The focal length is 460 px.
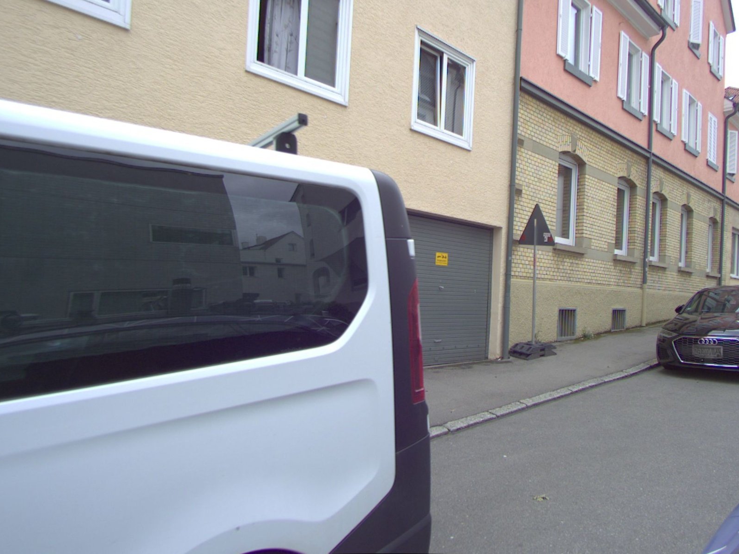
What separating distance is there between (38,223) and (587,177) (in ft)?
36.5

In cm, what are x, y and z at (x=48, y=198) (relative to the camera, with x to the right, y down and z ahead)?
(-75, -18, 110)

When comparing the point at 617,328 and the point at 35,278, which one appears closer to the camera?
the point at 35,278

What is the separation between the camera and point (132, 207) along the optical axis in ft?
4.01

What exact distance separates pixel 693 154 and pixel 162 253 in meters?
17.7

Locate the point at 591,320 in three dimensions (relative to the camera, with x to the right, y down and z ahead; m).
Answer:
(5.16, 0.96, 10.42)

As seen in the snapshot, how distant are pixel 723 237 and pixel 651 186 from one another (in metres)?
7.15

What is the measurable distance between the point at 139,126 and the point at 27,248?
44 cm

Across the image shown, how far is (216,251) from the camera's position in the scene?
1.33 m

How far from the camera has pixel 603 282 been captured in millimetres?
10870

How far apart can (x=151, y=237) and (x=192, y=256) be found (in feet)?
0.41

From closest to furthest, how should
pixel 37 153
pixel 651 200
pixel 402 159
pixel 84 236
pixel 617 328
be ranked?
pixel 84 236 → pixel 37 153 → pixel 402 159 → pixel 617 328 → pixel 651 200

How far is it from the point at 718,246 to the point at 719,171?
268 centimetres

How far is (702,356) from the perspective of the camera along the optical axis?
6.98 m

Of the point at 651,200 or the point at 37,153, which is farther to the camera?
the point at 651,200

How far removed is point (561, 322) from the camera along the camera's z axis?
33.5 ft

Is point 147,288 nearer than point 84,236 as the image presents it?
No

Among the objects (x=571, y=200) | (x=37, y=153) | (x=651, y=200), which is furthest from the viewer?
(x=651, y=200)

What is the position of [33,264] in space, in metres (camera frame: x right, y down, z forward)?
(-0.73, -0.03, 1.04)

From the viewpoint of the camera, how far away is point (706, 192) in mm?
15316

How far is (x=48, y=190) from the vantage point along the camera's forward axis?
1.10m

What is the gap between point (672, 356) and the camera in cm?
743

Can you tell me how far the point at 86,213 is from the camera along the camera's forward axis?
1.17 meters
